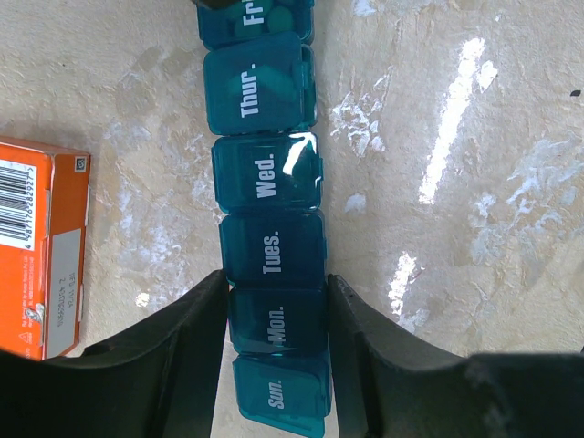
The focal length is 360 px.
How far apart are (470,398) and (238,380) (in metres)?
0.124

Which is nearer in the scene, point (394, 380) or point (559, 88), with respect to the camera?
point (394, 380)

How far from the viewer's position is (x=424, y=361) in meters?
0.064

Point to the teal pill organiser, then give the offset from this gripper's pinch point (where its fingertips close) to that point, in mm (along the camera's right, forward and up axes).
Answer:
(272, 229), offset (-1, -18, 22)

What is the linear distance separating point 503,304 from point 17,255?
20.4 centimetres

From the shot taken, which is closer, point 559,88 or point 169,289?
point 559,88

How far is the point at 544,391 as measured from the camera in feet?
0.103

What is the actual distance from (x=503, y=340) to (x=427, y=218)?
0.208 ft

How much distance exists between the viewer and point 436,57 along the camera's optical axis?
134mm

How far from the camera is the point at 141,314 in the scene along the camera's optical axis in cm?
17.1

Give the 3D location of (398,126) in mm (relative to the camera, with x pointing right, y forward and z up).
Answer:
(40, 141, 38)

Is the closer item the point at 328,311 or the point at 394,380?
the point at 394,380

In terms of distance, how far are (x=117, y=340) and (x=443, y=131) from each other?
13.0 cm

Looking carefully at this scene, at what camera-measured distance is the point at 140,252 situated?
0.165m

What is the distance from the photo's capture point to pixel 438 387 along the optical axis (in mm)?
43

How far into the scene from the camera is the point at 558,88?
13.1cm

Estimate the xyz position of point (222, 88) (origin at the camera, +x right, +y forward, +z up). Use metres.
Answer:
(-0.027, 0.124, 0.047)

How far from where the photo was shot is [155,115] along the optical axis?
152 mm
